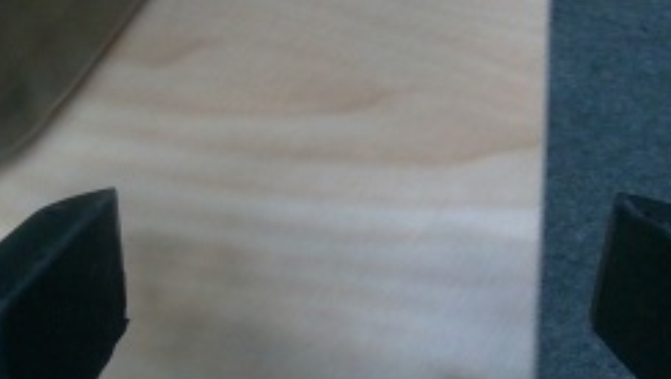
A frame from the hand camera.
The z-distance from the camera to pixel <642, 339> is 3 inches.
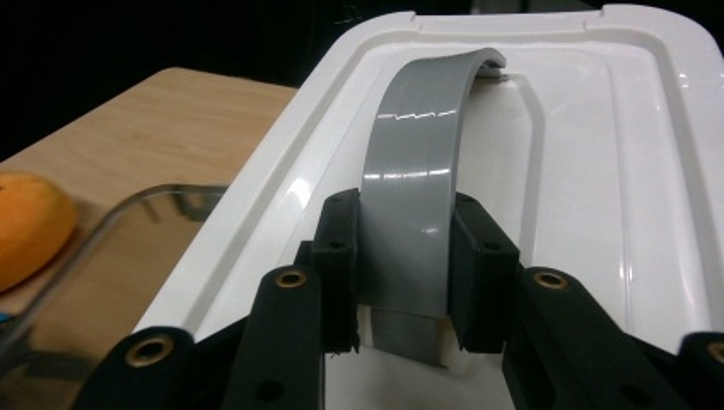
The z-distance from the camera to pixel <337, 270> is 3 inches.
